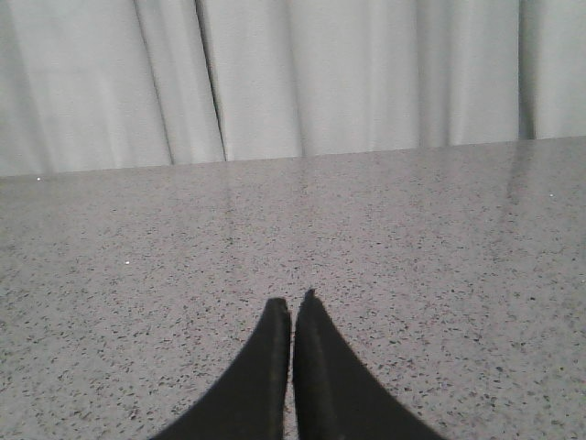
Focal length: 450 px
the camera and pixel <385, 126> more than 200 cm apart? -> no
Is it the case that pixel <438, 288> is closer to the camera than pixel <110, 367>? -> no
Need depth of pixel <509, 255> from the camera. Measure in centimetres. -> The depth is 33.4 cm.
need distance pixel <509, 255> to pixel <290, 417>
Measure in centimetres. -> It comes to 21.0 cm.
Find the distance between pixel <544, 322> and the camera. Measure in centimetres. -> It's about 26.1 cm away.
So which is further, pixel <546, 334> or pixel <290, 417>? -> Pixel <546, 334>, it's more distant.
What is the Euclidean distance between pixel <385, 126> and pixel <544, 322> (centimetres)? -> Roughly 38.0 cm.
